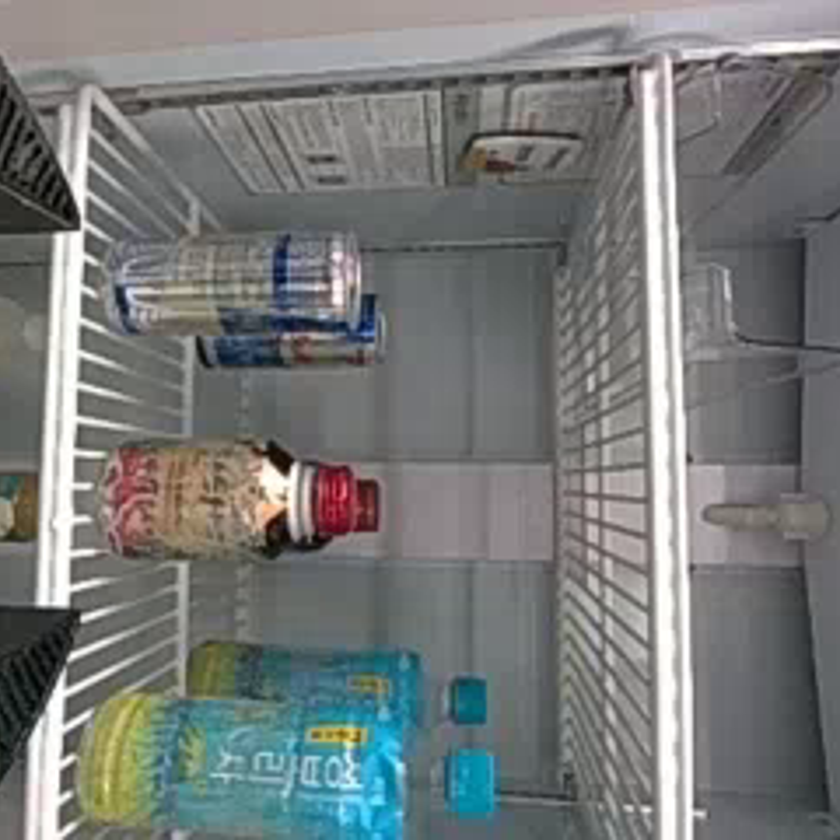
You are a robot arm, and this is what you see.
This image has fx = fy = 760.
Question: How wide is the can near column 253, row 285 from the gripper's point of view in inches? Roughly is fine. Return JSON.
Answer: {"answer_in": 2}

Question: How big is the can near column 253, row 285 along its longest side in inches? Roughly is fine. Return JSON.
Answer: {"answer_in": 5}

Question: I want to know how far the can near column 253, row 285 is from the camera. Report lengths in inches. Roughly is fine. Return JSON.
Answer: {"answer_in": 15}

